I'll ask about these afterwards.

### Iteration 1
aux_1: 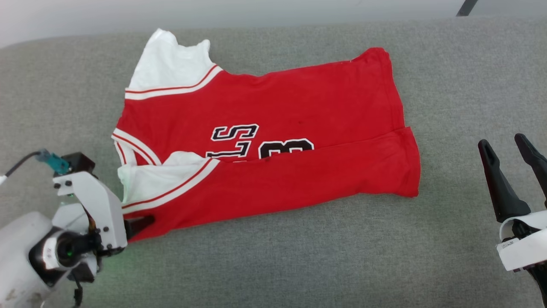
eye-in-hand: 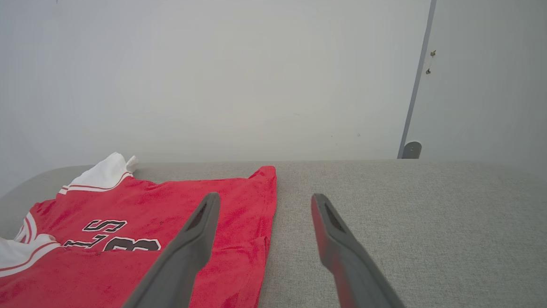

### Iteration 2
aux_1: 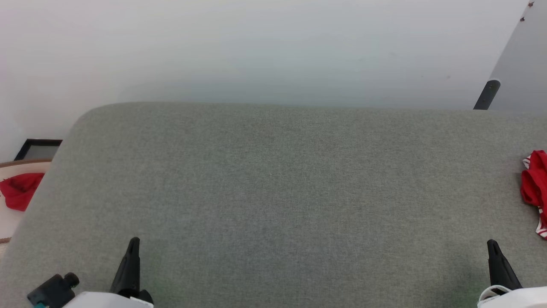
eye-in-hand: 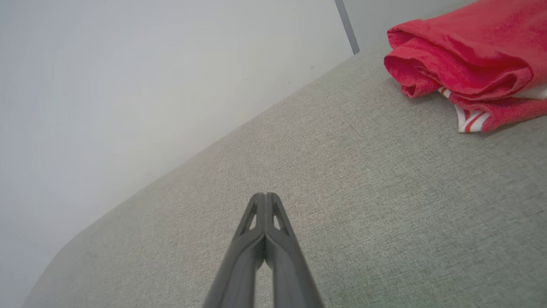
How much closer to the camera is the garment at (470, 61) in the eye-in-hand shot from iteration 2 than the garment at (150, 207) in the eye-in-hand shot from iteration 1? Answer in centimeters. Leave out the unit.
17.5
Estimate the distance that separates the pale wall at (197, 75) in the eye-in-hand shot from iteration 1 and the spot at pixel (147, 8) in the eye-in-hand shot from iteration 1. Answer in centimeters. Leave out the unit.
16.2
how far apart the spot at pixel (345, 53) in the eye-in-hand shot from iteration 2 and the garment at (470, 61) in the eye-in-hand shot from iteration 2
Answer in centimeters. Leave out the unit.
44.1
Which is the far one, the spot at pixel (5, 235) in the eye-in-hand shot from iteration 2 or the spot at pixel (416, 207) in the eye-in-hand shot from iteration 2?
spot at pixel (5, 235) in the eye-in-hand shot from iteration 2
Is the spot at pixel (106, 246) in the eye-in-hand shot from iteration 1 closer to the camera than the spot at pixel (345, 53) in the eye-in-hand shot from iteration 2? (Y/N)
Y.
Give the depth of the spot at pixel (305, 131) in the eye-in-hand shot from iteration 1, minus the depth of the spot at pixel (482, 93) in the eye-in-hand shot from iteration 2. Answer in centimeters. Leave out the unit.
43.5
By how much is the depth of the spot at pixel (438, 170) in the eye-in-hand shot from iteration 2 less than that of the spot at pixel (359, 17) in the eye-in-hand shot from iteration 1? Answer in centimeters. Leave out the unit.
28.6
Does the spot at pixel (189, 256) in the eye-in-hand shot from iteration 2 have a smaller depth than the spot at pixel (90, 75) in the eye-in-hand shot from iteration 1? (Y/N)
Y.
